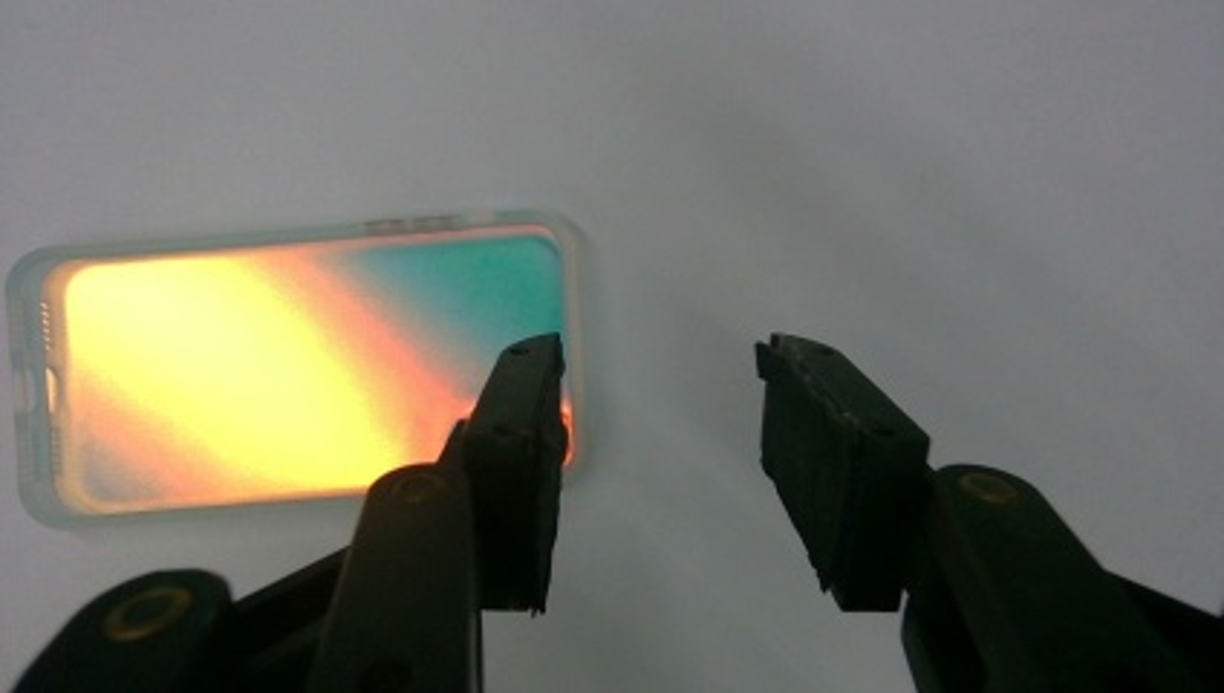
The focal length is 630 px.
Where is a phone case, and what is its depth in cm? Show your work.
Location: (249, 368)
Endpoints: (286, 231), (308, 499)
Size in the image = √((308 - 286)² + (499 - 231)²) = 269 px
Real size ≈ 7.3 cm
Distance = focal length · real size / size in the image = 630 · 7.3 / 269 = 17.1 cm
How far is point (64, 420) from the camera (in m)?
0.169
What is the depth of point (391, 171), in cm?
17.3
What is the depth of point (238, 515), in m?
0.169
